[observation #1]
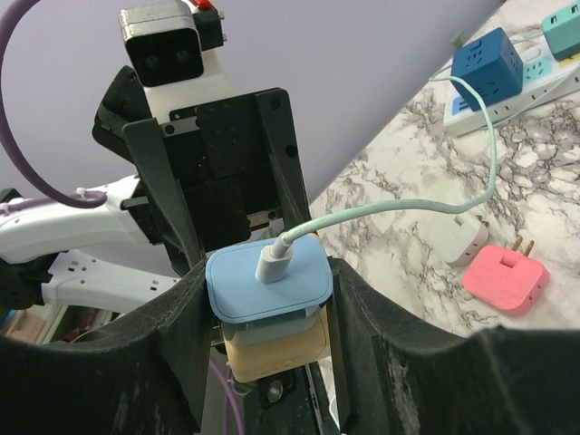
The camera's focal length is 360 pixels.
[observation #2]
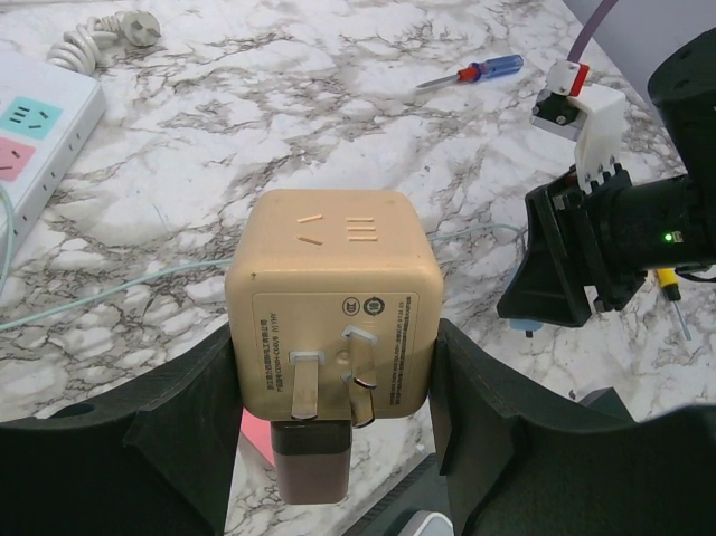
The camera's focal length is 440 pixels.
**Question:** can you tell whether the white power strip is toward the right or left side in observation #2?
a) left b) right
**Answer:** a)

